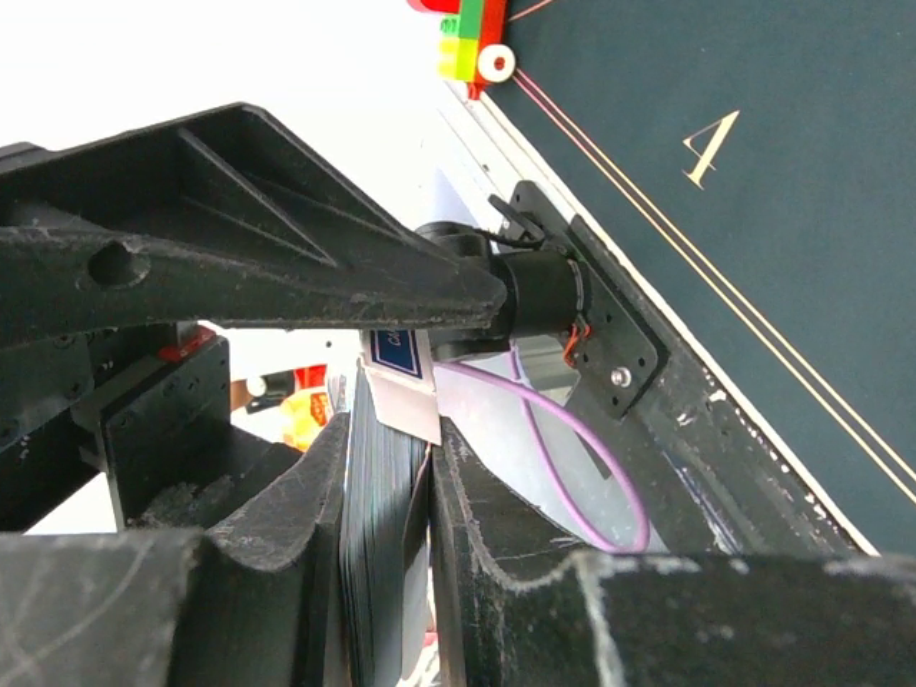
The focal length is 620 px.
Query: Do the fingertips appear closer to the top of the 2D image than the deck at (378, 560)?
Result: yes
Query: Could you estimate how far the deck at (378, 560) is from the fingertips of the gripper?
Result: ~1.8 in
